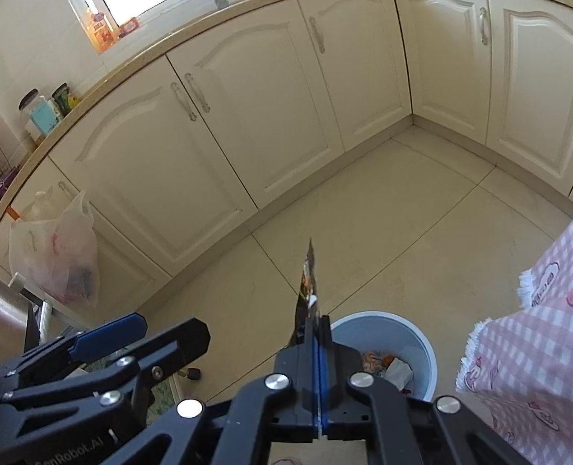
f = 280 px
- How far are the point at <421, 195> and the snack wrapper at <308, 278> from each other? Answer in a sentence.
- The Euclidean distance from the point at <421, 195> to the snack wrapper at <308, 278> measures 0.972 m.
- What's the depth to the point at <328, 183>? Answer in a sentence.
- The depth of the point at <328, 183> is 1.156 m.
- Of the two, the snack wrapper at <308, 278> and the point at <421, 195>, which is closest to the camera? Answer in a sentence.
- The snack wrapper at <308, 278> and the point at <421, 195> differ in depth, and the closer of them is the snack wrapper at <308, 278>.
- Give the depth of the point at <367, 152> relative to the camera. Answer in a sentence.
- The picture puts the point at <367, 152> at a depth of 1.192 m.
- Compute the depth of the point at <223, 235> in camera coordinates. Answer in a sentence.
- Relative to the camera, the point at <223, 235> sits at a depth of 1.057 m.
